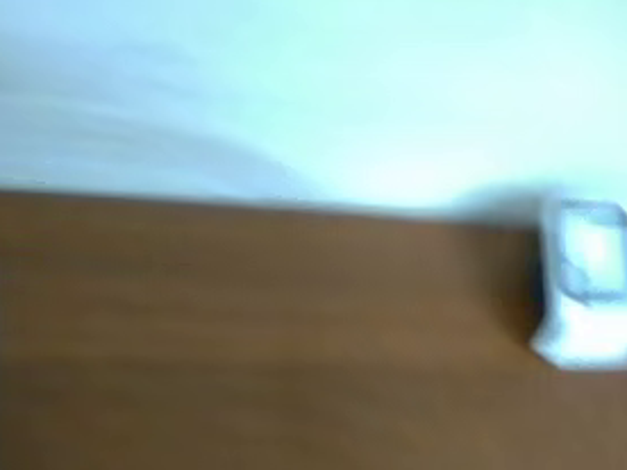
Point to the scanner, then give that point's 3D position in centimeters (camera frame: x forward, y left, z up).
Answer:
[600,284], at (61.2, -24.3, -4.2)

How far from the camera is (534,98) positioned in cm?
57.3

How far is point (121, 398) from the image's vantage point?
1.868ft

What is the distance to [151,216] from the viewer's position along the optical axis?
0.662 meters

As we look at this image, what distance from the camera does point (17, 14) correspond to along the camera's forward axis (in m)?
0.494

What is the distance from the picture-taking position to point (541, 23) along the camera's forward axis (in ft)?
1.678

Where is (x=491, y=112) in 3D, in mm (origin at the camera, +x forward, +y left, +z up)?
(587, -142, 97)

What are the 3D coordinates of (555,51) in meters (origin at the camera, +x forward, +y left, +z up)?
(0.532, -0.175, 0.132)

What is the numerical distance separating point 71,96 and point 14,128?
0.062 metres

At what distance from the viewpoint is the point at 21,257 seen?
0.619 meters

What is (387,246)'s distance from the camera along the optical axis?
0.687 metres

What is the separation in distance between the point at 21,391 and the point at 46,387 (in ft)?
0.059

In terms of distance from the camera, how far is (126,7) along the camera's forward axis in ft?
1.610

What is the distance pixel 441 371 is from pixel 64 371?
30.7cm

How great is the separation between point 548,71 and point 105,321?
396 millimetres

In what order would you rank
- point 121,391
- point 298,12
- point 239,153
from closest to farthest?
1. point 298,12
2. point 121,391
3. point 239,153

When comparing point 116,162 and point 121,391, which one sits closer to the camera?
point 121,391

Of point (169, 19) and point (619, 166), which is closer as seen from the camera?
point (169, 19)
